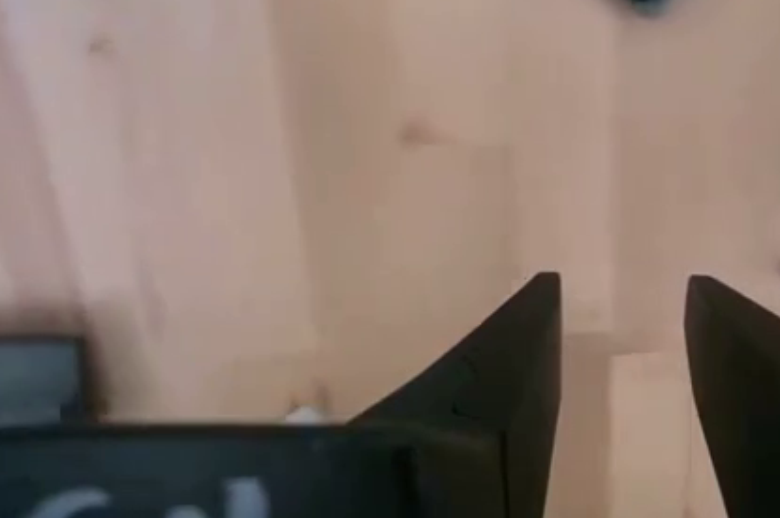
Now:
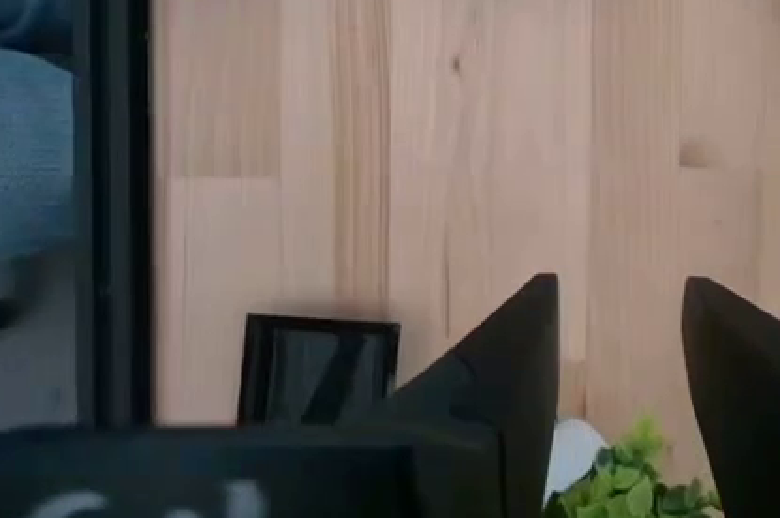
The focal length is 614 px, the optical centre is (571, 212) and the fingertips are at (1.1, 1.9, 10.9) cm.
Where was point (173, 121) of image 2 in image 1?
out of view
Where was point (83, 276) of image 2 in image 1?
out of view
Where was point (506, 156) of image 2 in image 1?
[187, 144]
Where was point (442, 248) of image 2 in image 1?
[134, 249]
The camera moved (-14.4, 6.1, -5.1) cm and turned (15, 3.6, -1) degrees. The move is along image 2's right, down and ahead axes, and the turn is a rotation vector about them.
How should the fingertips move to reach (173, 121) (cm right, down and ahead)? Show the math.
In image 1: out of view, so can't triangulate
Depth by eye ≈ 25.9 cm
Right of the camera ≈ -17.0 cm
Down from the camera ≈ -3.9 cm
From the fingertips = (right, down, depth) − fingertips = (-17.0, -3.9, 25.9) − (1.1, 1.9, 10.9) = (-18.1, -5.8, 15.0) cm
Is that point where the fingertips would close? no
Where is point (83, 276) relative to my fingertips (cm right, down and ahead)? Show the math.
In image 1: out of view, so can't triangulate
Depth by eye ≈ 25.0 cm
Right of the camera ≈ -20.1 cm
Down from the camera ≈ 2.7 cm
From the fingertips = (right, down, depth) − fingertips = (-20.1, 2.7, 25.0) − (1.1, 1.9, 10.9) = (-21.2, 0.8, 14.1) cm
Is that point where the fingertips would close? no
